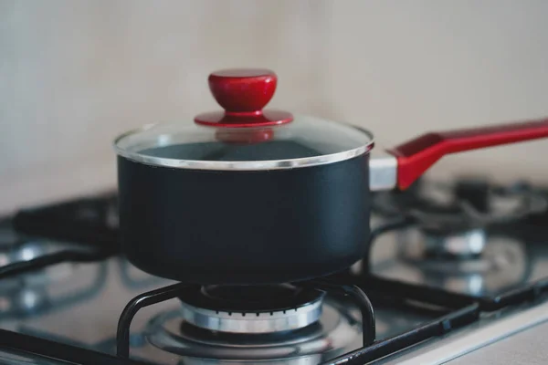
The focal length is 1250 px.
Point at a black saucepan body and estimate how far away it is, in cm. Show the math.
Location: (244, 221)
Edges: (120, 221), (368, 219)
Size in pixels = √((368 − 120)² + (221 − 219)²) = 248 px
Actual size ≈ 15.9 cm
Distance = focal length × actual size / size in pixels = 1250 × 15.9 / 248 = 80.1 cm
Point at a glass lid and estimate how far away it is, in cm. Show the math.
Location: (244, 133)
Edges: (116, 140), (370, 133)
Size in pixels = √((370 − 116)² + (140 − 133)²) = 254 px
Actual size ≈ 17.0 cm
Distance = focal length × actual size / size in pixels = 1250 × 17.0 / 254 = 83.7 cm
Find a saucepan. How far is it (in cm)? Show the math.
Location: (264, 186)
Edges: (121, 208), (545, 135)
Size in pixels = √((545 − 121)² + (208 − 135)²) = 430 px
Actual size ≈ 27.8 cm
Distance = focal length × actual size / size in pixels = 1250 × 27.8 / 430 = 80.8 cm
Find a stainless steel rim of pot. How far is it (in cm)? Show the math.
Location: (243, 163)
Edges: (119, 154), (371, 149)
Size in pixels = √((371 − 119)² + (154 − 149)²) = 252 px
Actual size ≈ 15.9 cm
Distance = focal length × actual size / size in pixels = 1250 × 15.9 / 252 = 78.9 cm
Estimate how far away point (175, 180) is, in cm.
79.4
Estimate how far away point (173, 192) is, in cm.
79.6
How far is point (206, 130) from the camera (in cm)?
85.4
